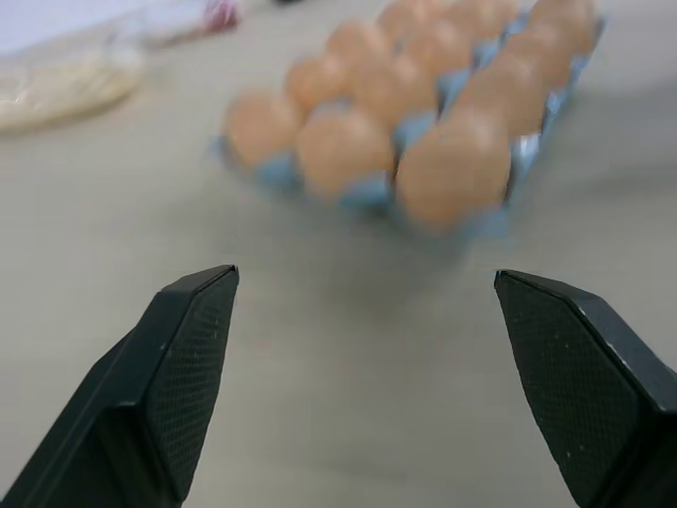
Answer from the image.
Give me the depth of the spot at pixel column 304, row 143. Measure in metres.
The camera is 0.160 metres from the spot at pixel column 304, row 143.
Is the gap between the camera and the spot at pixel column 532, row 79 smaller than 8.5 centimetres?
No.
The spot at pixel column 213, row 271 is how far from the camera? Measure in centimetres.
9.4 centimetres or so.
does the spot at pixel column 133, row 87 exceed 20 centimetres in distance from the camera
Yes.
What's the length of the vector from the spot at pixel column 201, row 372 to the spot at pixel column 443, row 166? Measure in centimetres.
Somewhere around 10.5 centimetres.
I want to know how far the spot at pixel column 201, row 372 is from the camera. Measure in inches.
It's roughly 2.9 inches from the lens.
